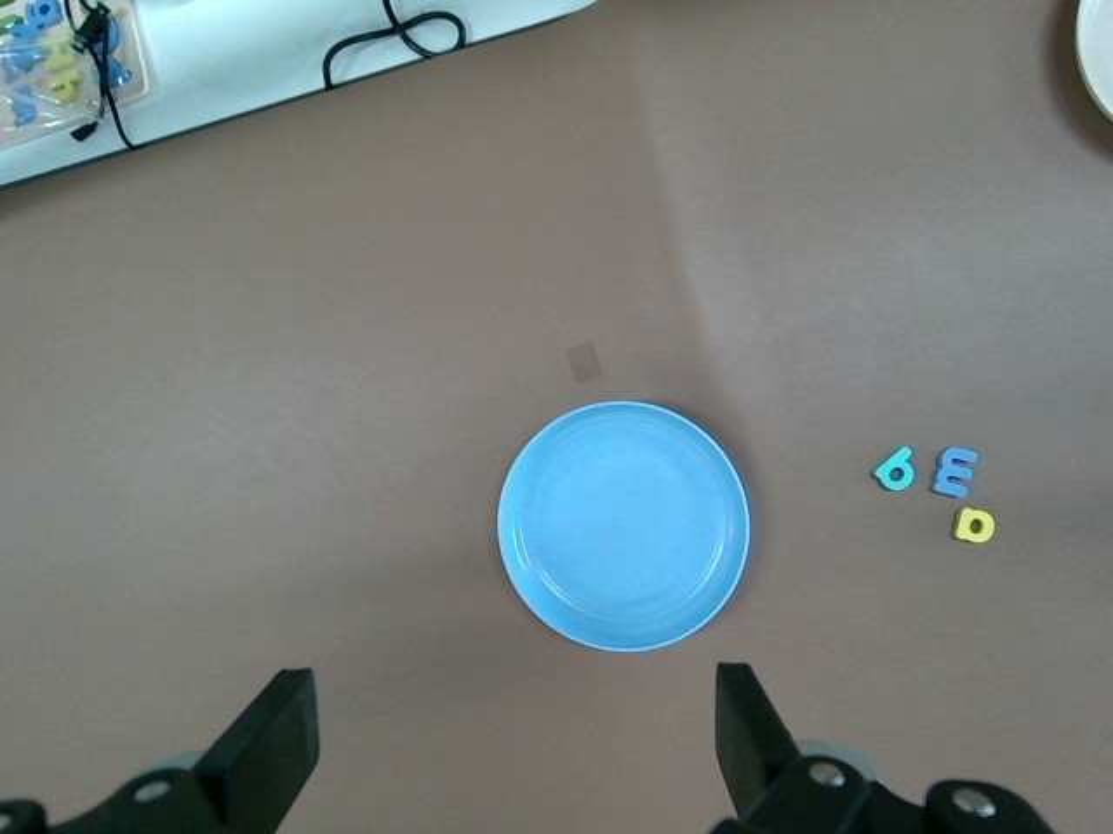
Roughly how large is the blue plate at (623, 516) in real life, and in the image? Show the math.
Physical size ≈ 19.7 cm
Edges: (498, 526), (748, 526)
Apparent size = 748 − 498 = 250 px
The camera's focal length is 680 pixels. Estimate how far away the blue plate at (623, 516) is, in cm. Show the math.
Distance = focal length × physical size / apparent size = 680 × 19.7 / 250 = 53.6 cm
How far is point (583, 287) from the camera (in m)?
0.554
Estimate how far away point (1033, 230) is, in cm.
50.4
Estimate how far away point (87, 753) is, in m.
0.629
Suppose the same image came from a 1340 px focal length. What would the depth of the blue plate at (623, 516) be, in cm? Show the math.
Distance = focal length × physical size / apparent size = 1340 × 19.7 / 250 = 105.6 cm
